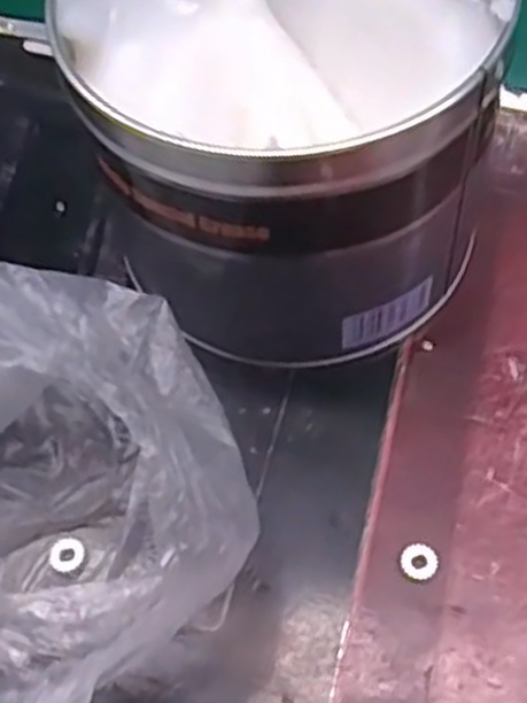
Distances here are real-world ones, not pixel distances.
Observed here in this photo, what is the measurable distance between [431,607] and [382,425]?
2.37 inches

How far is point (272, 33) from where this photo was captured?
287 millimetres

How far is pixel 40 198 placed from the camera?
0.343 metres

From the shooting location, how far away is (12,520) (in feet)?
0.910

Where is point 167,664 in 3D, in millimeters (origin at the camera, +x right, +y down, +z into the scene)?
(-28, 90, 250)

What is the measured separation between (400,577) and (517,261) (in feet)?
0.406

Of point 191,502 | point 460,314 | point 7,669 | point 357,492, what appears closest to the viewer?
point 191,502

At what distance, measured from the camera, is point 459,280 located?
310 mm

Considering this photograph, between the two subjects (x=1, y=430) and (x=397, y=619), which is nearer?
(x=397, y=619)

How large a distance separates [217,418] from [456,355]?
0.098 m

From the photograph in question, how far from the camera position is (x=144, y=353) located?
23.8 centimetres

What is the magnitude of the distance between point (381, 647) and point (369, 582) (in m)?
0.019

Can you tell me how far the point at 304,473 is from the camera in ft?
0.912

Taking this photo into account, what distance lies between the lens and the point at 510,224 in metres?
0.321

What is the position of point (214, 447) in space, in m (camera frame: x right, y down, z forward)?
(-0.013, 0.025, 0.230)

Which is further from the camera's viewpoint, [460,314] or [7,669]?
[460,314]

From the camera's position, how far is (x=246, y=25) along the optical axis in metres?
0.286

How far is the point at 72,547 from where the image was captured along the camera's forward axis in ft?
0.879

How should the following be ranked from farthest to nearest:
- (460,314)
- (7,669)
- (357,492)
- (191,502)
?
(460,314) → (357,492) → (7,669) → (191,502)

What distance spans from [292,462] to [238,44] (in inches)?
5.21

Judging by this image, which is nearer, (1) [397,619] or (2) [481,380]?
(1) [397,619]

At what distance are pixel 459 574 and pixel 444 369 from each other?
0.070m

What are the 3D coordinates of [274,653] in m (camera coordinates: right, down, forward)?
(0.003, 0.086, 0.249)
